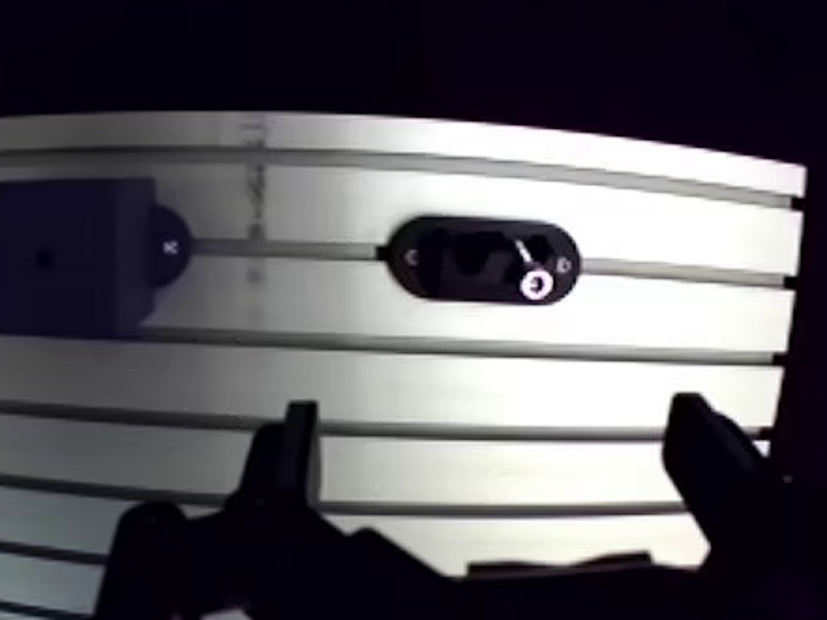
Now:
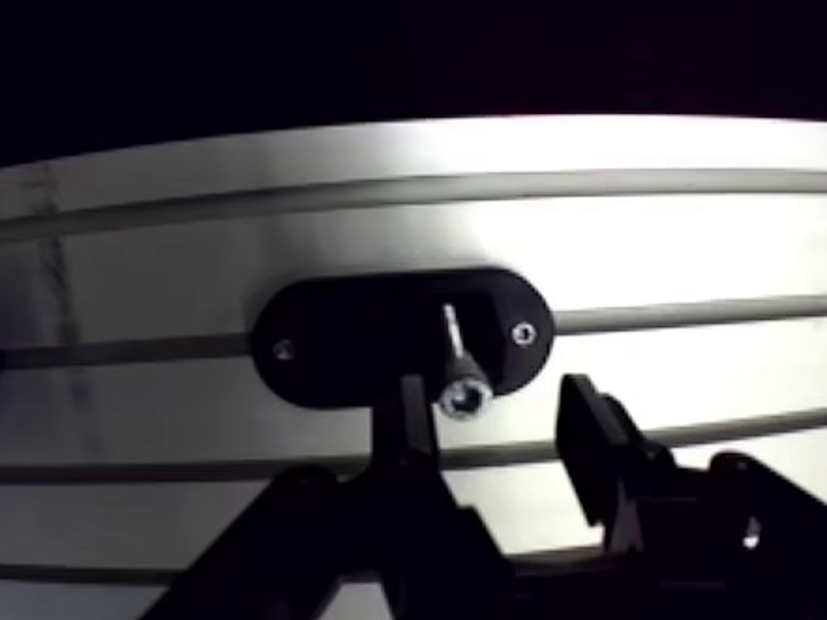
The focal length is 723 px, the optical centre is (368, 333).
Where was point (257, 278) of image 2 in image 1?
[398, 210]
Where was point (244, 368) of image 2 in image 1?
[380, 269]
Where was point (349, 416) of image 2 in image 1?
[443, 311]
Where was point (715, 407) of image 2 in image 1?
[680, 338]
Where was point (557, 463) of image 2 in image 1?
[574, 362]
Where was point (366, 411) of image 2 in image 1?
[462, 306]
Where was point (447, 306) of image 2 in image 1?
[518, 241]
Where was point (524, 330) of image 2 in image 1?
[564, 263]
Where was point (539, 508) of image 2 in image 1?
[559, 394]
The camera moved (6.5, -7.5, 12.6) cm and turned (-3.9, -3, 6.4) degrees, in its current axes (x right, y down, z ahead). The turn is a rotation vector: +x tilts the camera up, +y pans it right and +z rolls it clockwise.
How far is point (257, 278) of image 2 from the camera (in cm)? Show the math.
In image 1: (398, 210)
Lens distortion: small
Corrected for the turn = (398, 210) rotated by (3.9, 3, -6.4) degrees = (420, 154)
Disparity in x = 420 - 257 = 163 px
Pixels from centre = 420 - 368 = 52 px
Depth = (focal length * move right - pixels from centre * move ahead) / disparity = (723 * 6.5 - 52 * 12.6) / 163 = (4699.5 - 655.2) / 163 = 4044.3 / 163 = 24.8 cm
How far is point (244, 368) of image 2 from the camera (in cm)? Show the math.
In image 1: (380, 269)
Lens distortion: small
Corrected for the turn = (380, 269) rotated by (3.9, 3, -6.4) degrees = (408, 216)
Disparity in x = 408 - 244 = 164 px
Pixels from centre = 408 - 368 = 40 px
Depth = (focal length * move right - pixels from centre * move ahead) / disparity = (723 * 6.5 - 40 * 12.6) / 164 = (4699.5 - 504) / 164 = 4195.5 / 164 = 25.6 cm
